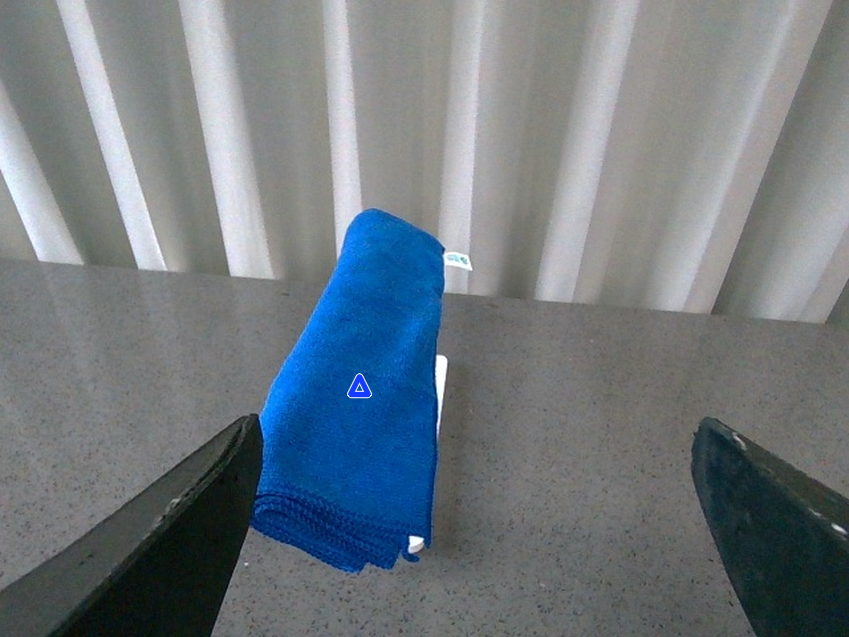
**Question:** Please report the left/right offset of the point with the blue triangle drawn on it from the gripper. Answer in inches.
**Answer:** The side offset from the fingertips to the point with the blue triangle drawn on it works out to 1.8 in left.

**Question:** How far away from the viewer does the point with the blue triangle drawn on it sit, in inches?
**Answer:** The estimated depth of the point with the blue triangle drawn on it from the camera is 12.4 in.

